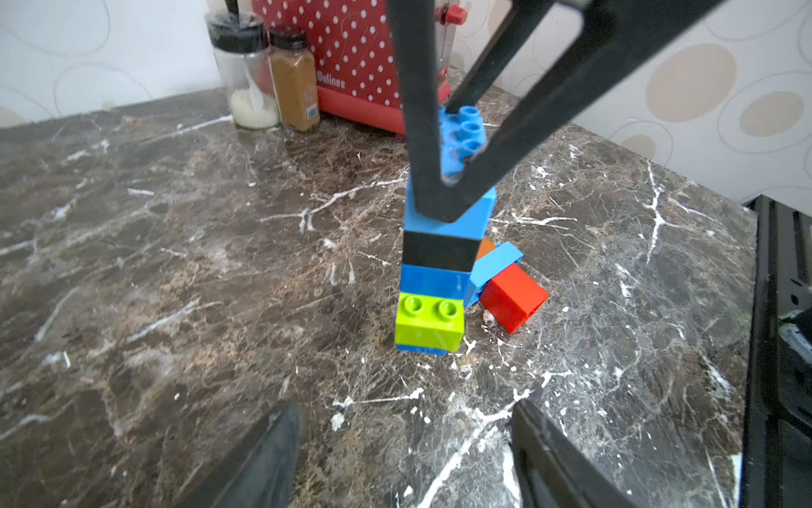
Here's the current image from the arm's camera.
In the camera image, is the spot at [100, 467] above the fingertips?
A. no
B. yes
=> A.
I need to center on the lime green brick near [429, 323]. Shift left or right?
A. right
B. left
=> A.
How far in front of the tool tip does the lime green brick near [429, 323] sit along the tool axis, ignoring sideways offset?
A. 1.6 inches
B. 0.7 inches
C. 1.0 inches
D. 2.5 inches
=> A.
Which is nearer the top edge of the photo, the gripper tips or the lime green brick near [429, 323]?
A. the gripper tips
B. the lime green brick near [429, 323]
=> B.
